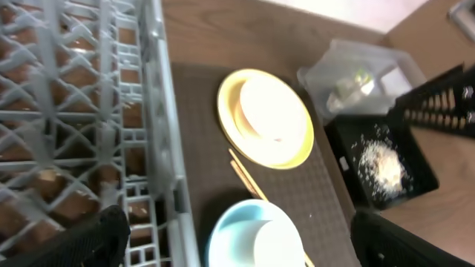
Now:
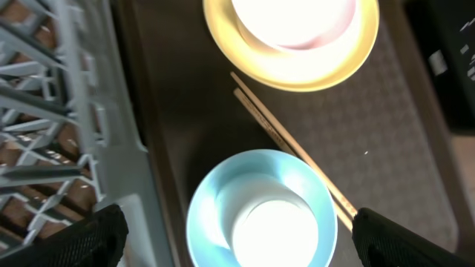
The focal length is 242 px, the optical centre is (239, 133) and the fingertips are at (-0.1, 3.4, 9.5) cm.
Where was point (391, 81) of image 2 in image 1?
[320, 170]
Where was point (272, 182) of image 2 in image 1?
[266, 220]
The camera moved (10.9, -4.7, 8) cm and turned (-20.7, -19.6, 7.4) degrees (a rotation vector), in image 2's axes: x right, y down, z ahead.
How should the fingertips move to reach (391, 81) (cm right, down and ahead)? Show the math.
Match in image 1: (320, 170)
Lens distortion: small
Without the rotation = (320, 170) rotated by (20.7, 19.6, -7.4) degrees = (431, 59)
Shift in x = 431 - 391 = 40 px
Pixels from centre = 431 - 239 = 192 px
Depth = (focal length * move right - pixels from centre * move ahead) / shift = (242 * 10.9 - 192 * 8) / 40 = (2637.8 - 1536) / 40 = 1101.8 / 40 = 27.5 cm
Right of the camera: about 17.5 cm
Down from the camera: about -6.1 cm
Offset = (right, down, depth) - fingertips = (17.5, -6.1, 27.5) - (-0.1, 3.4, 9.5) = (17.6, -9.5, 18.0) cm
Between the fingers? no
